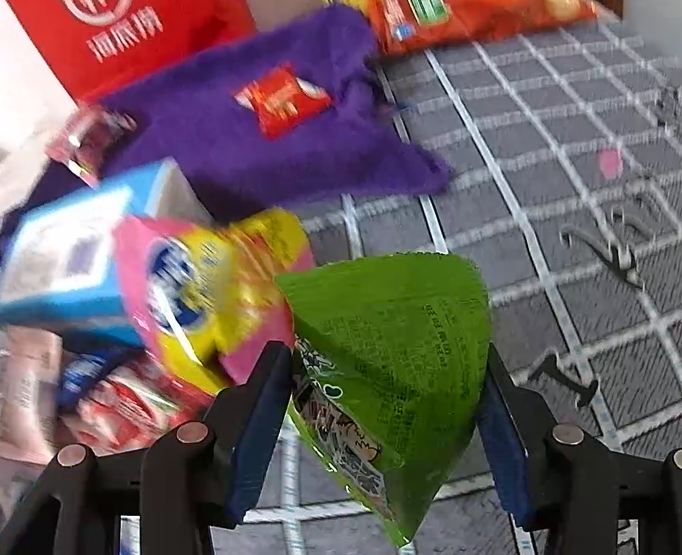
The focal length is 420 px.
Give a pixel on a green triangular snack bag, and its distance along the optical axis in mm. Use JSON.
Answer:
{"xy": [392, 347], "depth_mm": 96}

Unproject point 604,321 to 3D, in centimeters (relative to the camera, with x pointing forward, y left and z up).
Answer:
(15.7, -11.3, -2.1)

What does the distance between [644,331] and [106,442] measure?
25.4 centimetres

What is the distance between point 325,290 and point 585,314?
0.413 feet

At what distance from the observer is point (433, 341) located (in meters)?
0.097

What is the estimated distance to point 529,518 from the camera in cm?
6.1

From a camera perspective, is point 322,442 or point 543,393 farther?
point 543,393

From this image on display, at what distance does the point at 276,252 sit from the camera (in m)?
0.193

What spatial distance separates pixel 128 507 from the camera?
0.221 feet

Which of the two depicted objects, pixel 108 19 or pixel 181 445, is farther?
pixel 108 19

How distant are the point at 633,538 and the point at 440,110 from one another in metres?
0.266

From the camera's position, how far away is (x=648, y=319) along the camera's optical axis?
14.9 centimetres

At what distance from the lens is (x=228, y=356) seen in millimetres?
156

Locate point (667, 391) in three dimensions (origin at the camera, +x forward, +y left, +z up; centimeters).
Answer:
(13.0, -13.0, -5.0)

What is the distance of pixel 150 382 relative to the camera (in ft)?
0.642

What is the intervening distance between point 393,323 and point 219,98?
1.096 ft

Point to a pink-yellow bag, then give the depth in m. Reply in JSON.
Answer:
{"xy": [208, 284], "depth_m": 0.154}

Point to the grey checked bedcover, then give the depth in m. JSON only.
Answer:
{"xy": [645, 257], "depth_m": 0.164}

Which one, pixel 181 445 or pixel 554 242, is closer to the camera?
pixel 181 445

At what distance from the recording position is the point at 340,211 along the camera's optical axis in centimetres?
24.0
